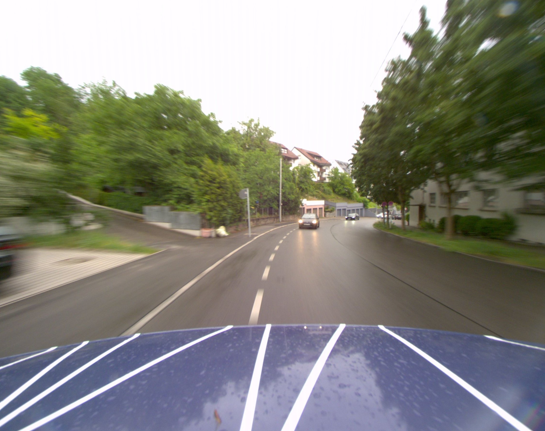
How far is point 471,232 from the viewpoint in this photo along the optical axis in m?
14.9

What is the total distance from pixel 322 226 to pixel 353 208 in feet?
155

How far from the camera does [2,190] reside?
6.64m

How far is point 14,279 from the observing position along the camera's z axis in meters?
3.80

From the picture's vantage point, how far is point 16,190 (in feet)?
25.5

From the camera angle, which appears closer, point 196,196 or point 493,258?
point 493,258

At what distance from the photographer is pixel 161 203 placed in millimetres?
14853

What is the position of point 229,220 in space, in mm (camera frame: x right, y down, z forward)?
(-2844, 354, 14330)

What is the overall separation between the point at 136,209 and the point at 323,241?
43.9 feet

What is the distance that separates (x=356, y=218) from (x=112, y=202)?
40.6m

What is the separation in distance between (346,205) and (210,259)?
197ft

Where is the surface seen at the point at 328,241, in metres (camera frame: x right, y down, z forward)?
(3.09, 1.46, 12.11)

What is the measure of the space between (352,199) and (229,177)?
64.2m

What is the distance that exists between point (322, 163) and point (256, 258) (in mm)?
64673

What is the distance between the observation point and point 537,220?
10.6m

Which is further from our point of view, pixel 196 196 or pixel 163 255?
pixel 196 196

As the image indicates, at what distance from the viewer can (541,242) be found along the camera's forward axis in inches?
410

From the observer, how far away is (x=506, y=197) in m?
12.7

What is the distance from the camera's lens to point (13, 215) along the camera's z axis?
22.7 ft

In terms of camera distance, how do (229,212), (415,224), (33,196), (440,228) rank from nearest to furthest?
(33,196), (229,212), (440,228), (415,224)

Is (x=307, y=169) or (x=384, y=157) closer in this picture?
(x=384, y=157)

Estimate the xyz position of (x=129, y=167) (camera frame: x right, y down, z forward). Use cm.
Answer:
(-910, -306, 1376)

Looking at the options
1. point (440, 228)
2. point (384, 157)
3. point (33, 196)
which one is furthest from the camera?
point (440, 228)
